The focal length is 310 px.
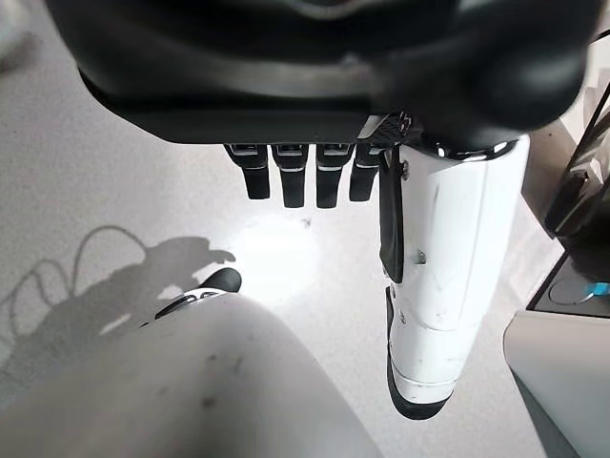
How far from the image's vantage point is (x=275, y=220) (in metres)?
0.661

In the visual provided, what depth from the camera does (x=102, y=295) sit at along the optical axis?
57.0cm

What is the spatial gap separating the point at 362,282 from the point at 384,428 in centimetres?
30.6

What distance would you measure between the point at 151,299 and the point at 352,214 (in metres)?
0.445

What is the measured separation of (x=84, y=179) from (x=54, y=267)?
0.169 metres

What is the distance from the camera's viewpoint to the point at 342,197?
0.701 metres

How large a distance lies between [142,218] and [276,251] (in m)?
0.270

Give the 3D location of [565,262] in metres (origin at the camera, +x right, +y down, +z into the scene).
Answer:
(0.706, 0.106, 0.856)

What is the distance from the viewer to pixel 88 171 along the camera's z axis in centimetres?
59.5

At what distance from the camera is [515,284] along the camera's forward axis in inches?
30.91

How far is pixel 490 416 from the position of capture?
71.3cm

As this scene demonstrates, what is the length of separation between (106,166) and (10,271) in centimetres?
24.4

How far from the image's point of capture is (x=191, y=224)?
0.622 m

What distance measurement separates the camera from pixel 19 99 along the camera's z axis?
1.918 feet

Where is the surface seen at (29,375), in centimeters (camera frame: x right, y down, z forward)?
(-48.5, 25.8, 52.4)

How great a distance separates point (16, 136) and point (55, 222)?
180 mm

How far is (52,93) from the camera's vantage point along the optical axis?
599 mm

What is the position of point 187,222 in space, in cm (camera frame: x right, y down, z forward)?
(-25.2, -0.4, 62.1)
